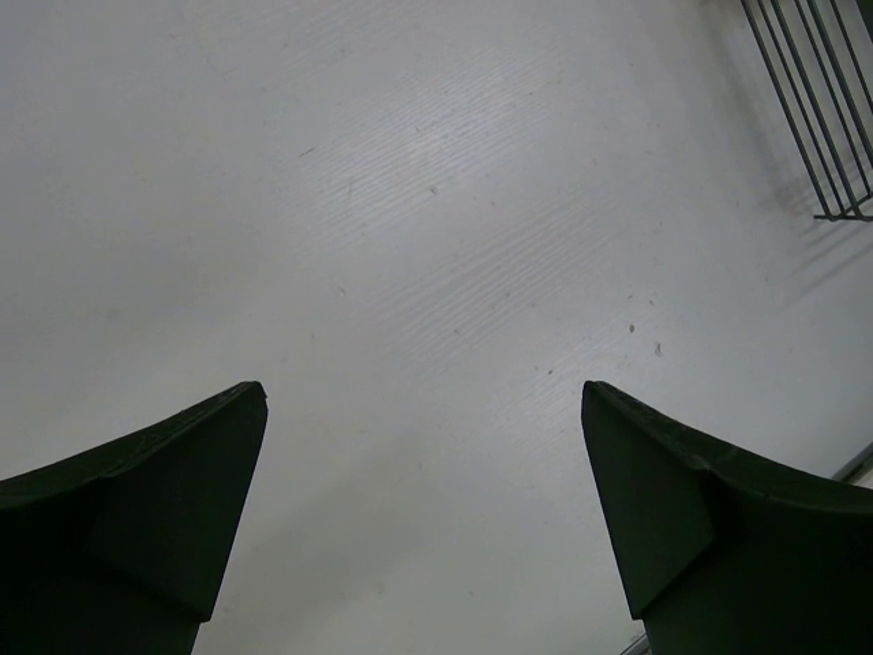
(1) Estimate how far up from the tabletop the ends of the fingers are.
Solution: approx. 0.199 m
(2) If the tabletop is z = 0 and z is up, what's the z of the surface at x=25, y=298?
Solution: approx. 0.000 m
